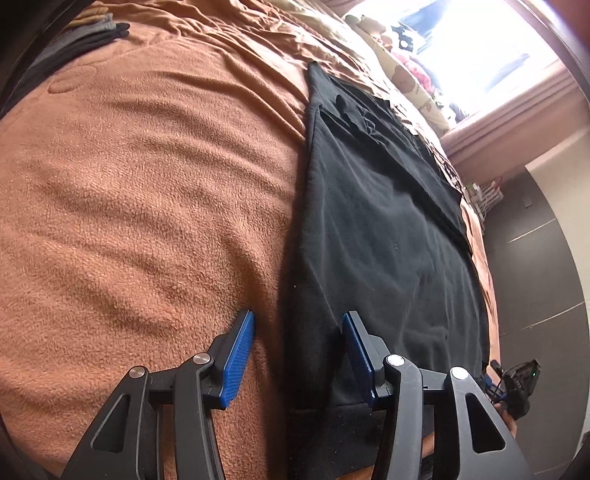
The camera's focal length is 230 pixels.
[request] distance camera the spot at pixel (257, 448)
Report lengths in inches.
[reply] 3 in
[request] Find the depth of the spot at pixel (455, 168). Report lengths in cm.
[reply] 141 cm
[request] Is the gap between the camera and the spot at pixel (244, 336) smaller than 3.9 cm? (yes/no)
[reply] No
